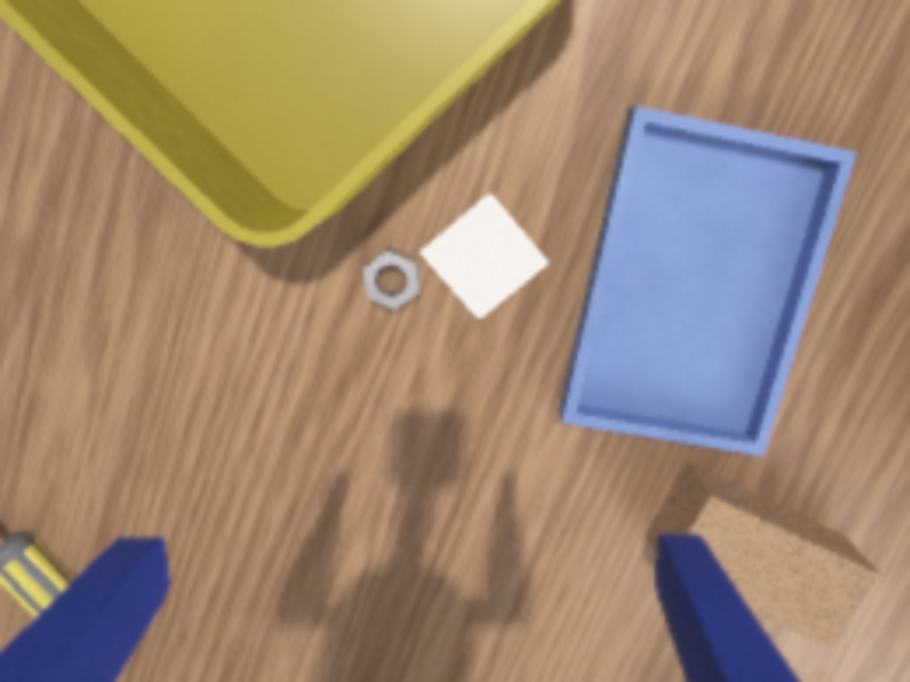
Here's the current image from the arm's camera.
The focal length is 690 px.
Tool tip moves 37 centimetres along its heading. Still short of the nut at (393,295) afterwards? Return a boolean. false
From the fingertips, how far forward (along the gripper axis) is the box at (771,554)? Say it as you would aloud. twenty-two centimetres
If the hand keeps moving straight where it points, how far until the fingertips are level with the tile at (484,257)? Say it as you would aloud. twenty-five centimetres
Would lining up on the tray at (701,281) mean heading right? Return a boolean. true
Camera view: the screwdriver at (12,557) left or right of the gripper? left
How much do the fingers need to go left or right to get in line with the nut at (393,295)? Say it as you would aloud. three centimetres left
